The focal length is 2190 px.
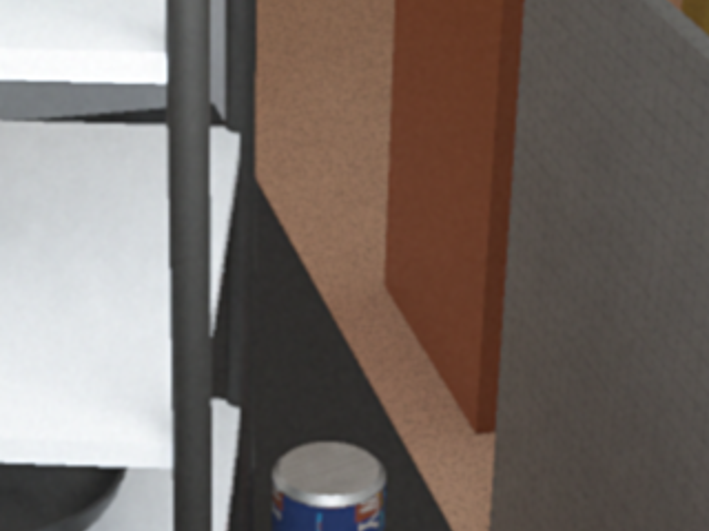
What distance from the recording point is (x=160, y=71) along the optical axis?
2.614ft

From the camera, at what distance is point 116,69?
797 mm

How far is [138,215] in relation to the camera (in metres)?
1.052

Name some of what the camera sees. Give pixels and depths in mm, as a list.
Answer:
- can (324, 525): 1249 mm

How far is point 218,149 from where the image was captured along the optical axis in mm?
1123
